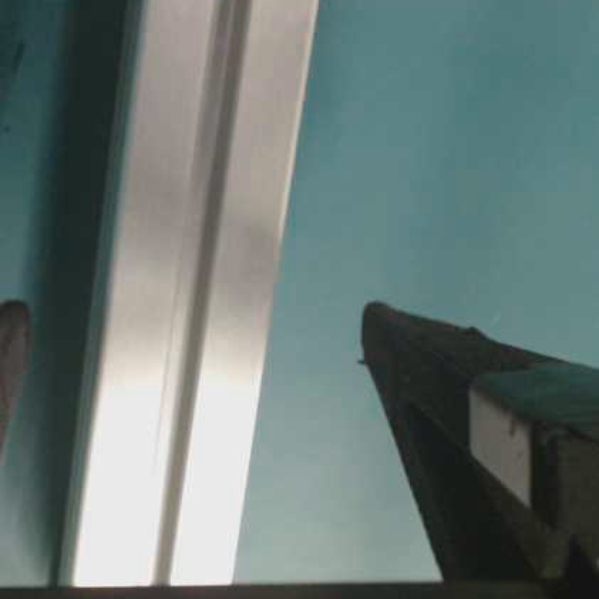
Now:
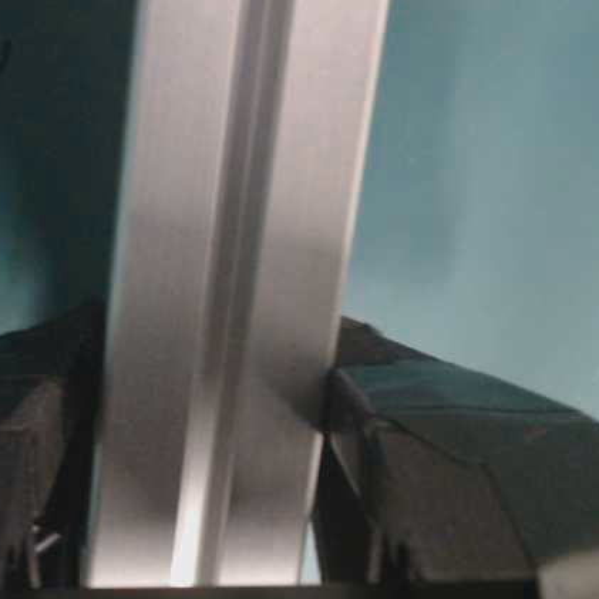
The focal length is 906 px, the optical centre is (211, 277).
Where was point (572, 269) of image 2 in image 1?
[486, 235]
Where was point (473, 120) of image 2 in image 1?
[402, 112]
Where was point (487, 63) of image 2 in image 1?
[413, 66]
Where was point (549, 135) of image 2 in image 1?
[465, 125]
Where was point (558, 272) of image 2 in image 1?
[474, 237]
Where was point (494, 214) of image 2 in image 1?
[421, 189]
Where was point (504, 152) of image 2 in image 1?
[428, 139]
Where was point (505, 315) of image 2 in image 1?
[432, 272]
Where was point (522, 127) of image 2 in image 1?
[443, 118]
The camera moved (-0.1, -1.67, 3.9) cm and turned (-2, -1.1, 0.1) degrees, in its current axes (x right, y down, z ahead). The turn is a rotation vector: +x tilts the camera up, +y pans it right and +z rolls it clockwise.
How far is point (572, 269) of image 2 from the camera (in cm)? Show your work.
Match in image 1: (486, 235)
Lens distortion: small
Corrected for the turn = (486, 235) rotated by (2, 1.1, -0.1) degrees = (506, 202)
Shift in y = 202 − 269 = -67 px
Pixels from centre = 202 − 277 = -75 px
Depth = (focal length × move down − pixels from centre × move ahead) ÷ shift = (906 × (-1.67) − (-75) × 3.9) ÷ (-67) = (-1513.02 − (-292.5)) ÷ (-67) = -1220.52 ÷ (-67) = 18.2 cm
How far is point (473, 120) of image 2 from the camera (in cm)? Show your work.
Match in image 1: (402, 112)
Lens distortion: small
Corrected for the turn = (402, 112) rotated by (2, 1.1, -0.1) degrees = (421, 78)
Shift in x = 421 − 473 = -52 px
Pixels from centre = 421 − 211 = 210 px
Depth = (focal length × move right − pixels from centre × move ahead) ÷ shift = (906 × (-0.1) − 210 × 3.9) ÷ (-52) = (-90.6 − 819) ÷ (-52) = -909.6 ÷ (-52) = 17.5 cm
